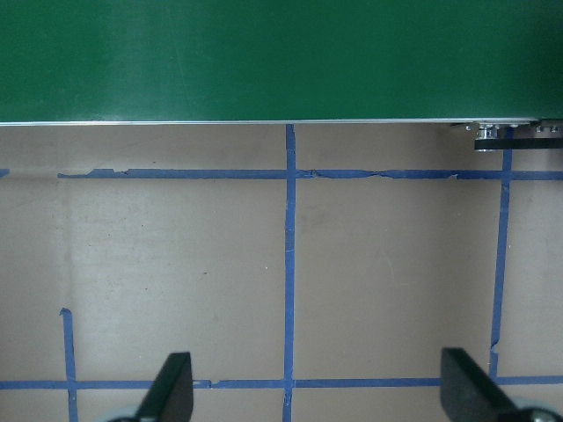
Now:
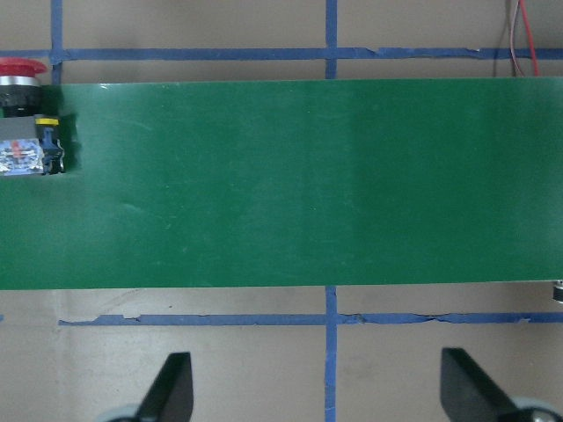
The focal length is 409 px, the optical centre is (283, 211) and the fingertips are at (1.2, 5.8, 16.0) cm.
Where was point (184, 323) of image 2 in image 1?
[166, 176]
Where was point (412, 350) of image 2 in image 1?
[358, 201]
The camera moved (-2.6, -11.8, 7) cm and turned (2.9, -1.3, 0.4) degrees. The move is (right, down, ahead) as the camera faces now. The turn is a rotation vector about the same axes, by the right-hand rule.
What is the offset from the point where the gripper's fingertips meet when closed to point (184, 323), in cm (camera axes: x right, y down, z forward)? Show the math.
Same point in image 1: (166, 176)
Lens distortion: small
Corrected for the turn = (166, 176) rotated by (-2.9, 1.3, -0.4) degrees = (176, 198)
Shift in y = 198 - 323 = -125 px
Pixels from centre = 198 - 211 = -13 px
Depth = (focal length * move down - pixels from centre * move ahead) / shift = (409 * (-11.8) - (-13) * 7) / (-125) = (-4826.2 - (-91)) / (-125) = -4735.2 / (-125) = 37.9 cm
Right of the camera = (x - centre x) * depth / focal length = (184 - 283) * 37.9 / 409 = -9.2 cm
Down from the camera = (y - centre y) * depth / focal length = (323 - 211) * 37.9 / 409 = 10.4 cm
From the fingertips = (right, down, depth) - fingertips = (-9.2, 10.4, 37.9) - (1.2, 5.8, 16.0) = (-10.4, 4.6, 21.9) cm
Between the fingers? no
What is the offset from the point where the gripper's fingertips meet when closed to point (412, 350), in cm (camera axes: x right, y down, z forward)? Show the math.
Same point in image 1: (358, 201)
Lens distortion: small
Corrected for the turn = (358, 201) rotated by (-2.9, 1.3, -0.4) degrees = (368, 221)
Shift in y = 221 - 350 = -129 px
Pixels from centre = 221 - 211 = 10 px
Depth = (focal length * move down - pixels from centre * move ahead) / shift = (409 * (-11.8) - 10 * 7) / (-129) = (-4826.2 - 70) / (-129) = -4896.2 / (-129) = 38.0 cm
Right of the camera = (x - centre x) * depth / focal length = (412 - 283) * 38.0 / 409 = 12.0 cm
Down from the camera = (y - centre y) * depth / focal length = (350 - 211) * 38.0 / 409 = 12.9 cm
From the fingertips = (right, down, depth) - fingertips = (12.0, 12.9, 38.0) - (1.2, 5.8, 16.0) = (10.8, 7.1, 22.0) cm
Between the fingers? no
